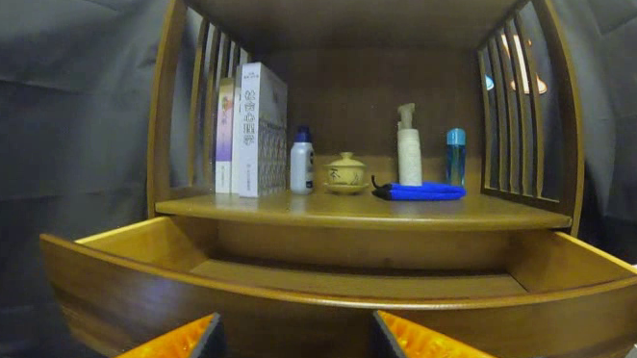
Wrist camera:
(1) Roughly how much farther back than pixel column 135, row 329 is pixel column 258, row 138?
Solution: 29.3 centimeters, approximately.
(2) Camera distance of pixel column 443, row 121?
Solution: That's 63.3 centimeters.
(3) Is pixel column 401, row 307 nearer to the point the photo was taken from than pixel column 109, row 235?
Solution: Yes.
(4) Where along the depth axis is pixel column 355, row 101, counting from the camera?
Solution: It's roughly 66.0 centimeters from the lens.
